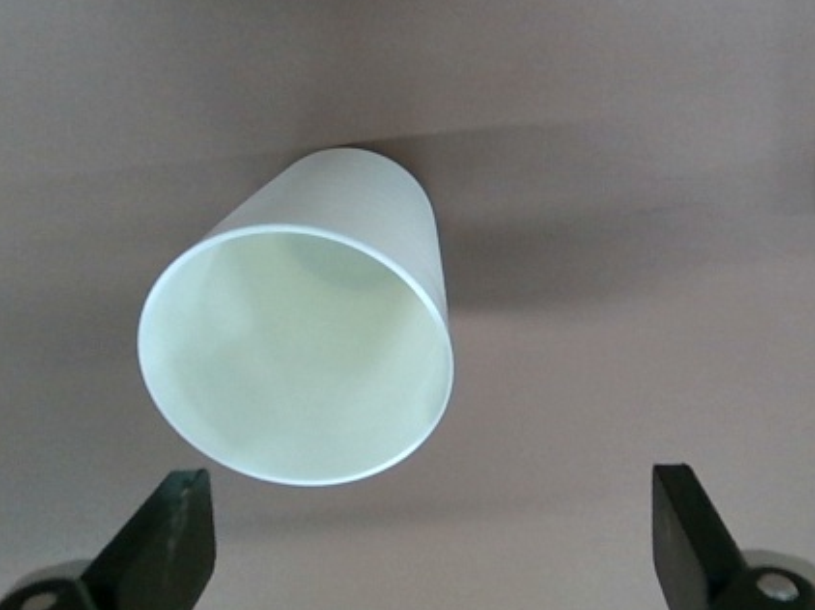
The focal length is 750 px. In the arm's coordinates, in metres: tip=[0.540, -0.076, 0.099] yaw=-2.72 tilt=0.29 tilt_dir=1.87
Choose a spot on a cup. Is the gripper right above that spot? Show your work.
Cup: pixel (294, 342)
Where the gripper would land: (441, 402)
Gap right in the picture ≈ -0.047 m
Gap up in the picture ≈ -0.006 m (as if seen from straight overhead; perspective puts the point's pixel above the landing spot)
Picture right, in the arm's axes = (cos(yaw), sin(yaw)) = (cos(-2.72), sin(-2.72)) = (-0.912, -0.409)
Picture up, in the arm's axes = (-sin(yaw), cos(yaw)) = (0.409, -0.912)
Move = gap right · picture right + gap up · picture up = -0.047 · (-0.912, -0.409) + (-0.006) · (0.409, -0.912) = (0.040, 0.025) m
New position = tip + move = (0.540, -0.076) + (0.040, 0.025) = (0.580, -0.051) m
Distance to move = √(0.040² + 0.025²) = 0.047 m
Lined up (within 0.02 m)? 0.047 ≥ 0.02, so no
